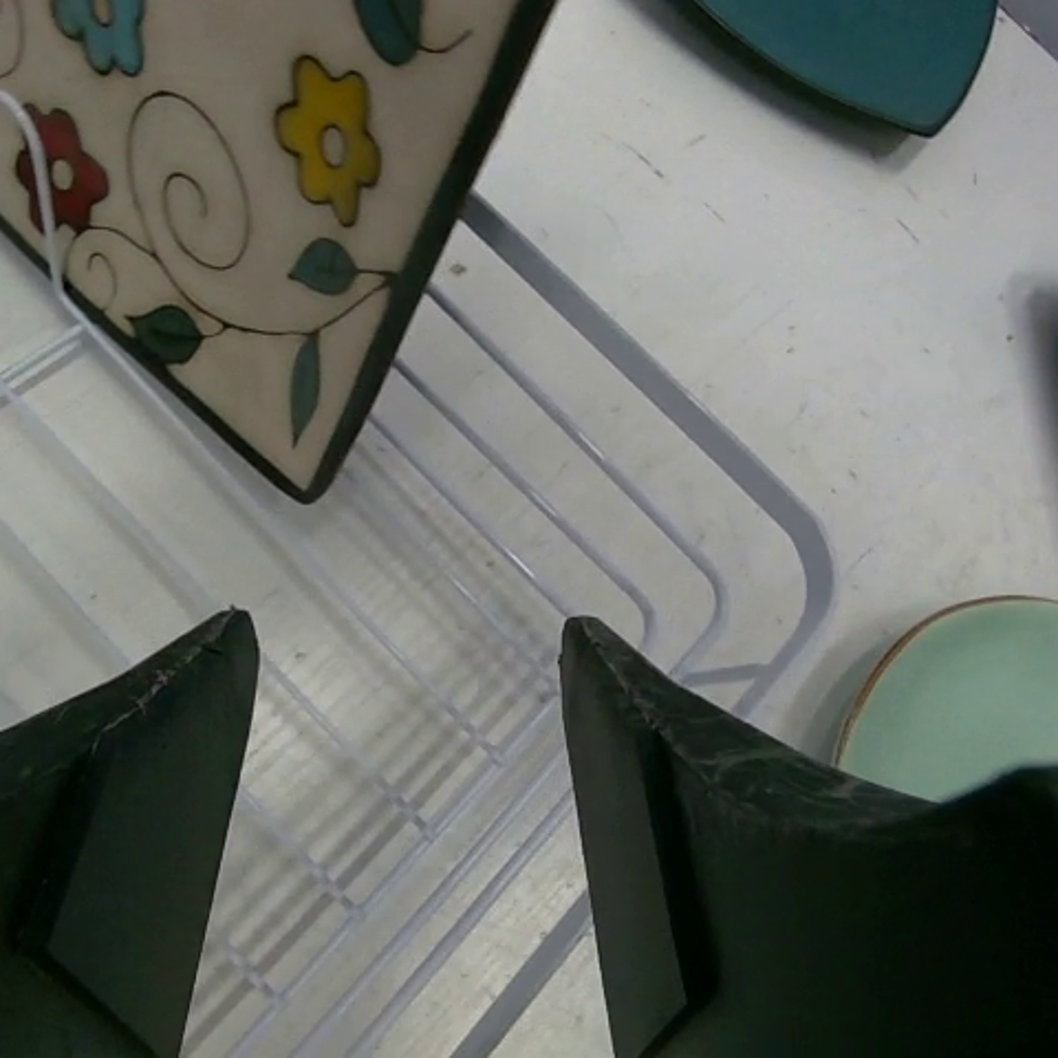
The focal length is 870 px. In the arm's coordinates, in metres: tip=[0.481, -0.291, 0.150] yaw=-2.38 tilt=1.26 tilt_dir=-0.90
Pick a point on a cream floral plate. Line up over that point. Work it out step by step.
Cream floral plate: pixel (254, 166)
Going straight down, the gripper lands at: (312, 739)
Gap right in the picture ≈ -0.033 m
Gap up in the picture ≈ 0.122 m
Picture right, in the arm's axes = (cos(yaw), sin(yaw)) = (cos(-2.38), sin(-2.38)) = (-0.724, -0.690)
Picture up, in the arm's axes = (-sin(yaw), cos(yaw)) = (0.690, -0.724)
Move = gap right × picture right + gap up × picture up = -0.033 × (-0.724, -0.690) + 0.122 × (0.690, -0.724) = (0.108, -0.066) m
New position = tip + move = (0.481, -0.291) + (0.108, -0.066) = (0.589, -0.357) m
Distance to move = √(0.108² + (-0.066)²) = 0.127 m
Lined up to begin with (within 0.02 m)? 0.127 ≥ 0.02, so no
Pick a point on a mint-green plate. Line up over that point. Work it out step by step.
Mint-green plate: pixel (997, 684)
Going straight down, the gripper lands at: (312, 739)
Gap right in the picture ≈ 0.260 m
Gap up in the picture ≈ 0.028 m
Picture right, in the arm's axes = (cos(yaw), sin(yaw)) = (cos(-2.38), sin(-2.38)) = (-0.724, -0.690)
Picture up, in the arm's axes = (-sin(yaw), cos(yaw)) = (0.690, -0.724)
Move = gap right × picture right + gap up × picture up = 0.260 × (-0.724, -0.690) + 0.028 × (0.690, -0.724) = (-0.169, -0.200) m
New position = tip + move = (0.481, -0.291) + (-0.169, -0.200) = (0.312, -0.491) m
Distance to move = √((-0.169)² + (-0.200)²) = 0.262 m
Lined up to begin with (within 0.02 m)? 0.262 ≥ 0.02, so no
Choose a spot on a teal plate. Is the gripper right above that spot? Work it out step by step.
Teal plate: pixel (900, 60)
Going straight down, the gripper lands at: (312, 739)
Gap right in the picture ≈ 0.268 m
Gap up in the picture ≈ 0.335 m
Picture right, in the arm's axes = (cos(yaw), sin(yaw)) = (cos(-2.38), sin(-2.38)) = (-0.724, -0.690)
Picture up, in the arm's axes = (-sin(yaw), cos(yaw)) = (0.690, -0.724)
Move = gap right × picture right + gap up × picture up = 0.268 × (-0.724, -0.690) + 0.335 × (0.690, -0.724) = (0.037, -0.427) m
New position = tip + move = (0.481, -0.291) + (0.037, -0.427) = (0.518, -0.718) m
Distance to move = √(0.037² + (-0.427)²) = 0.429 m
Lined up (within 0.02 m)? 0.429 ≥ 0.02, so no
